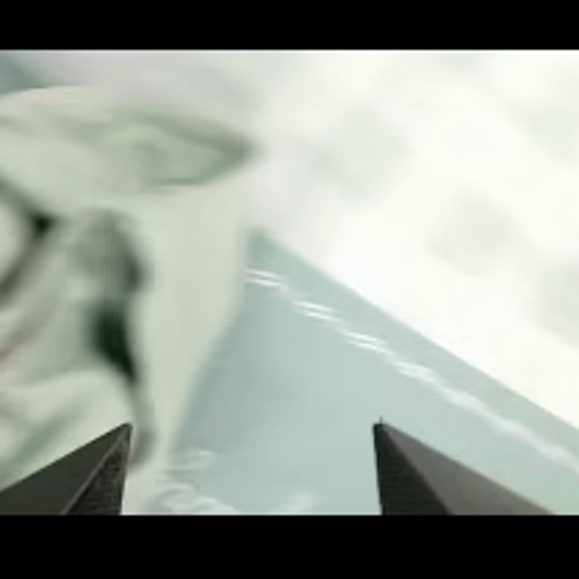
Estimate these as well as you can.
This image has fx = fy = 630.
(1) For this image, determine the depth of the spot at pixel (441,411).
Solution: 372 mm
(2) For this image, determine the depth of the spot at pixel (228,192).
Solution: 330 mm
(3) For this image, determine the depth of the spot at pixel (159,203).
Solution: 323 mm
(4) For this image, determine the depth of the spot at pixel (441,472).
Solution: 156 mm
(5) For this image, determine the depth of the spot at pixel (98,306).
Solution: 321 mm
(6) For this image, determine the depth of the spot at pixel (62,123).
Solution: 307 mm
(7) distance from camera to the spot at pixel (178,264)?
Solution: 328 mm
